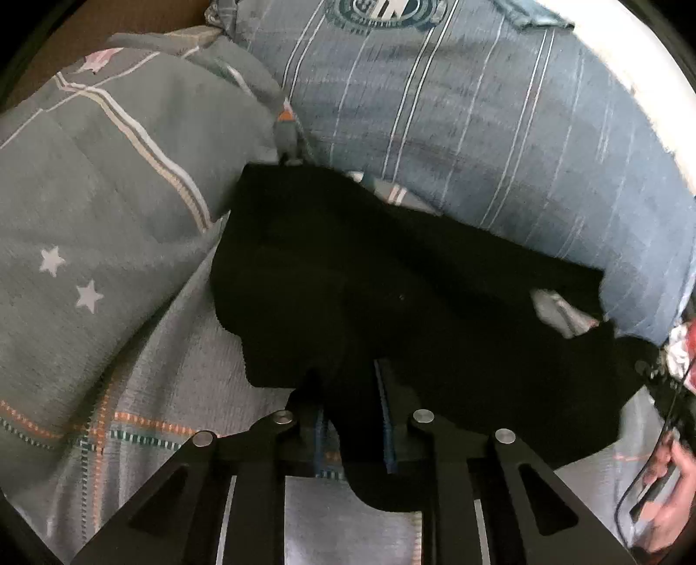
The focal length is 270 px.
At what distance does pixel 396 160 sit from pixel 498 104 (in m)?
0.18

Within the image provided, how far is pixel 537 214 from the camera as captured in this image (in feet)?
1.07

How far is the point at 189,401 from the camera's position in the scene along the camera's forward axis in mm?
129

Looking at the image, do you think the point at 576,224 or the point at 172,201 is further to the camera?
the point at 576,224

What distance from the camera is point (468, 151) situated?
0.30m

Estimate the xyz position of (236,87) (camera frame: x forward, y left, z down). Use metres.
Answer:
(0.219, 0.135, -0.242)

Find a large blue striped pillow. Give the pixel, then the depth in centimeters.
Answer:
(479, 113), 27.5 centimeters

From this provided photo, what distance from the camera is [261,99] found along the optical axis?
0.25 m

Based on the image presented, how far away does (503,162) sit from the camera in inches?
11.83

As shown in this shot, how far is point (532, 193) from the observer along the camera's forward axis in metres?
0.31

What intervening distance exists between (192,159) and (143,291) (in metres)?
0.13

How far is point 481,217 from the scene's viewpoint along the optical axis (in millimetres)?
354

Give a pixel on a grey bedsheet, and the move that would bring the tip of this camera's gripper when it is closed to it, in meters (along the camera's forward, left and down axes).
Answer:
[183,370], offset (0.009, 0.106, 0.012)

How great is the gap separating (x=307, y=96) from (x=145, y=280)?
0.32 metres

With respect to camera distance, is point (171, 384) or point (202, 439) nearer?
point (202, 439)

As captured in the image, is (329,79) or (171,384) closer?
(171,384)

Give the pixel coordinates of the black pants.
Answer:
(370,278)

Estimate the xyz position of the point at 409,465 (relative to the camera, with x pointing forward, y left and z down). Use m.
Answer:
(0.064, -0.016, 0.048)

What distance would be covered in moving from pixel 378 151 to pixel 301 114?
4.84 inches

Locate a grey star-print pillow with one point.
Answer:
(100, 183)

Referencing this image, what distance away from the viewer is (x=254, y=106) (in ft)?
0.79
